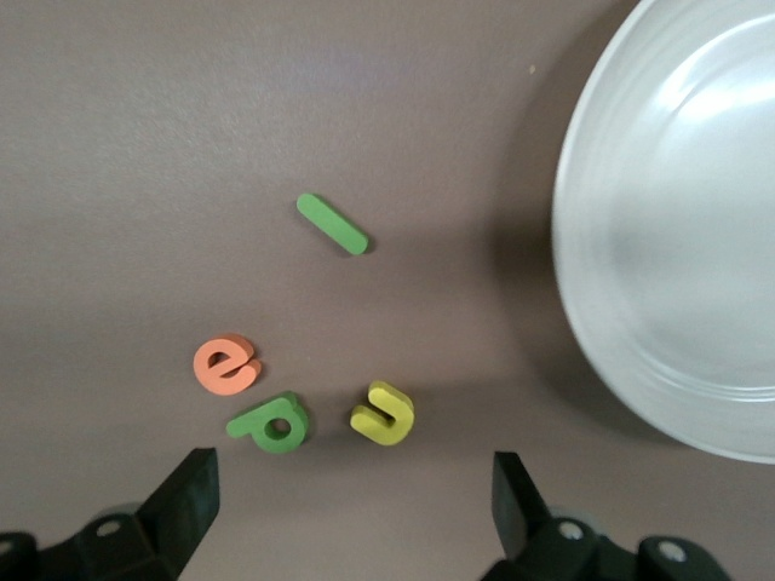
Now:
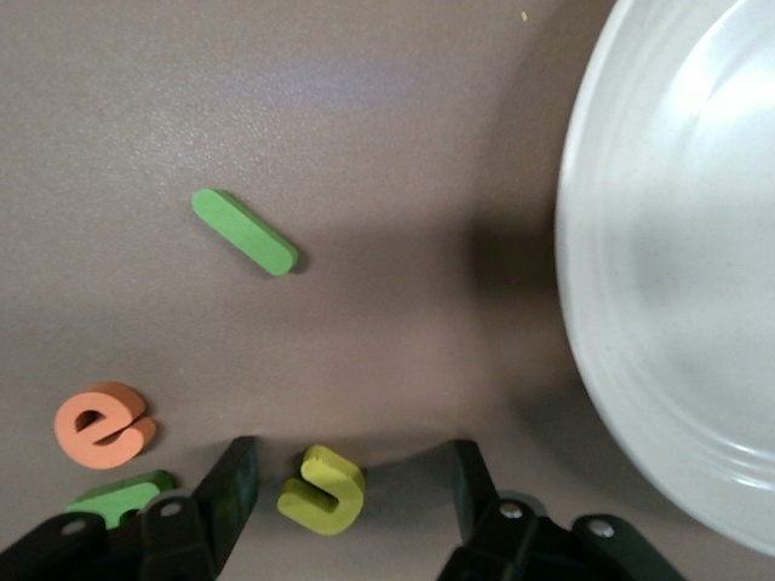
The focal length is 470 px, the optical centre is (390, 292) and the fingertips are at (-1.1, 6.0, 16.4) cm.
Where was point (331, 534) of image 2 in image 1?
[389, 444]
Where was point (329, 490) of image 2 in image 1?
[389, 412]
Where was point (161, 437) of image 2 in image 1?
[265, 374]
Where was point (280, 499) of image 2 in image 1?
[352, 418]
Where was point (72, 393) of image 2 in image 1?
[205, 340]
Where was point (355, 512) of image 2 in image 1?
[407, 428]
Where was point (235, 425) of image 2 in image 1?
[319, 365]
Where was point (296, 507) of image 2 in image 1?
[364, 424]
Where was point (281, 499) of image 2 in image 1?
[353, 418]
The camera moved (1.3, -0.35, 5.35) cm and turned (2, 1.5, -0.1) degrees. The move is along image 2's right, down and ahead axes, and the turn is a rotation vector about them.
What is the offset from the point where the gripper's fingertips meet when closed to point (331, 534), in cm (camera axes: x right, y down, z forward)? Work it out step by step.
Same point in image 1: (389, 444)
Lens distortion: small
Without the rotation = (389, 444) rotated by (-2, -1.5, 0.1) degrees = (376, 462)
Parallax in y = 462 - 534 = -72 px
Pixels from centre = 462 - 292 = 170 px
Depth = (focal length · move down - pixels from centre · move ahead) / parallax = (470 · (-0.35) - 170 · 5.35) / (-72) = (-164.5 - 909.5) / (-72) = -1074 / (-72) = 14.9 cm
Right of the camera = (x - centre x) · depth / focal length = (331 - 390) · 14.9 / 470 = -1.9 cm
Down from the camera = (y - centre y) · depth / focal length = (534 - 292) · 14.9 / 470 = 7.7 cm
From the fingertips = (right, down, depth) - fingertips = (-1.9, 7.7, 14.9) - (-1.1, 6.0, 16.4) = (-0.8, 1.7, -1.5) cm
Between the fingers? maybe
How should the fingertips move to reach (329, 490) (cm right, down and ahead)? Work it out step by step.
Same point in image 1: (389, 412)
Lens distortion: small
Without the rotation = (389, 412) rotated by (-2, -1.5, 0.1) degrees = (376, 430)
Parallax in y = 430 - 490 = -60 px
Pixels from centre = 430 - 292 = 138 px
Depth = (focal length · move down - pixels from centre · move ahead) / parallax = (470 · (-0.35) - 138 · 5.35) / (-60) = (-164.5 - 738.3) / (-60) = -902.8 / (-60) = 15.0 cm
Right of the camera = (x - centre x) · depth / focal length = (329 - 390) · 15.0 / 470 = -1.9 cm
Down from the camera = (y - centre y) · depth / focal length = (490 - 292) · 15.0 / 470 = 6.3 cm
From the fingertips = (right, down, depth) - fingertips = (-1.9, 6.3, 15.0) - (-1.1, 6.0, 16.4) = (-0.8, 0.3, -1.4) cm
Between the fingers? yes
